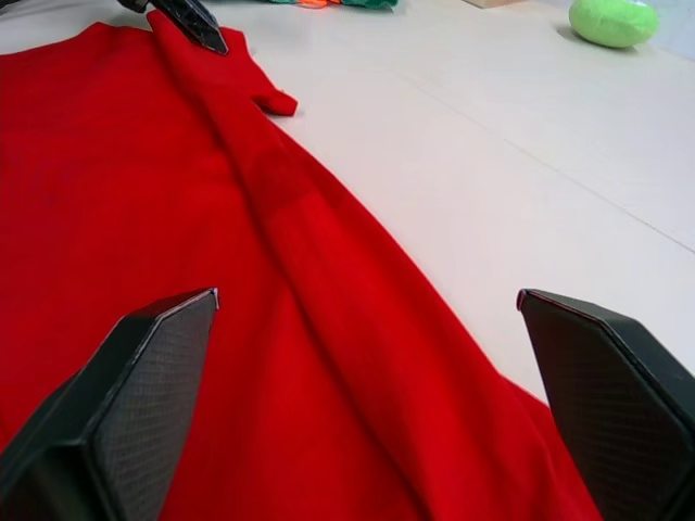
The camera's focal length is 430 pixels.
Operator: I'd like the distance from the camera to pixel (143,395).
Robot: Approximately 64 mm.
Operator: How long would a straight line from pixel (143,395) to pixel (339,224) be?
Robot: Approximately 163 mm.
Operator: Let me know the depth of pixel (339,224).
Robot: Approximately 221 mm.
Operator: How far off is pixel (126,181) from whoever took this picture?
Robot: Approximately 230 mm.
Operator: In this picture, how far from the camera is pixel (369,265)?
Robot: Approximately 203 mm.
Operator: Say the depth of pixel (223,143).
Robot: Approximately 264 mm.
